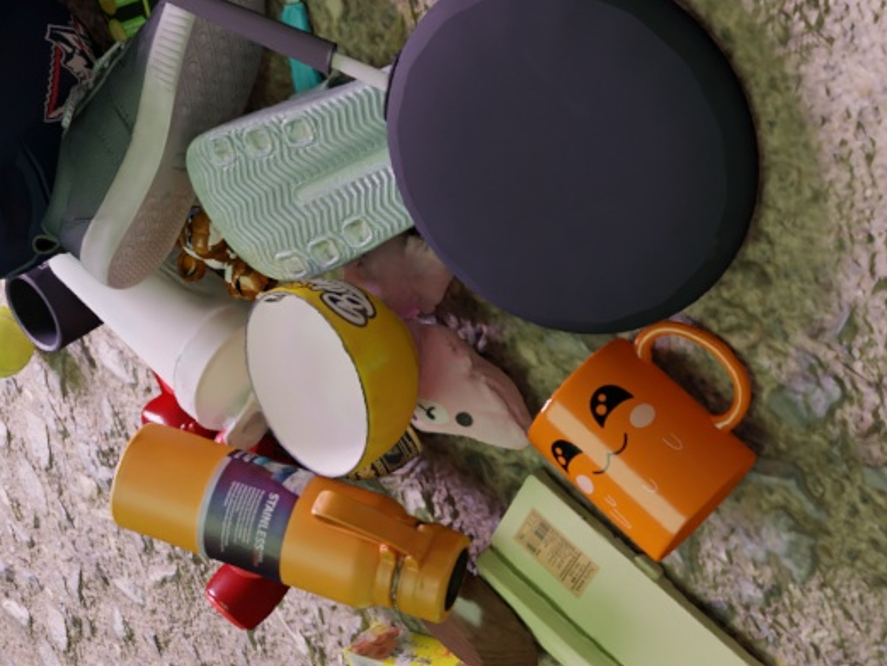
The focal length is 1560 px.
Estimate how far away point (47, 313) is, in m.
1.208
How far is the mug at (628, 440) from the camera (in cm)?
83.5
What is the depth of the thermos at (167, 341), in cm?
111.9
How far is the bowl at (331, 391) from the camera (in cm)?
92.3
